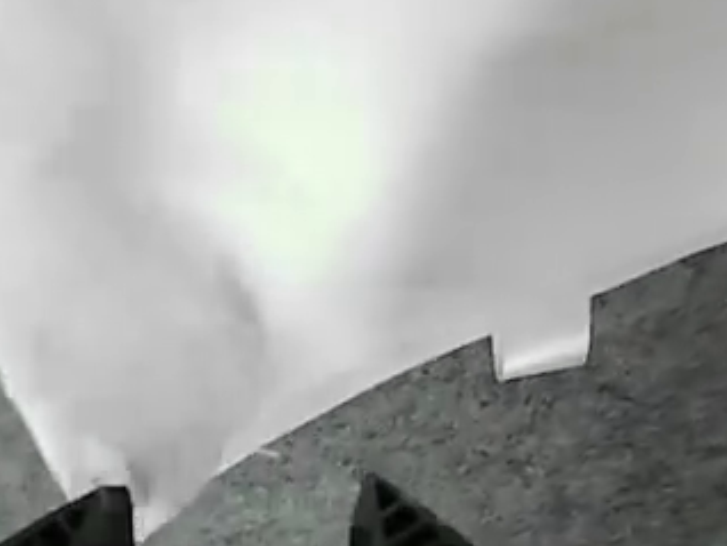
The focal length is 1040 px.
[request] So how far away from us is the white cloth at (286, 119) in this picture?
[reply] 13.7 cm or so.
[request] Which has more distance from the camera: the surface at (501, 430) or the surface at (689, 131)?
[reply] The surface at (501, 430) is the more distant one.
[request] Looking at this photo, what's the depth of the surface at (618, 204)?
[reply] The surface at (618, 204) sits about 16.0 cm away.
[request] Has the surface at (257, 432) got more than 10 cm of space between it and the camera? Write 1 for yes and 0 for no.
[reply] 1
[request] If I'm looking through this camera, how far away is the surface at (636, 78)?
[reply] It's roughly 14.7 cm from the lens.
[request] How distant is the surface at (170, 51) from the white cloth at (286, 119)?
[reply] I'd say 1.8 cm.
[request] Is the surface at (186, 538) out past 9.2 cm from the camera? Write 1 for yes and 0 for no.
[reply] 1
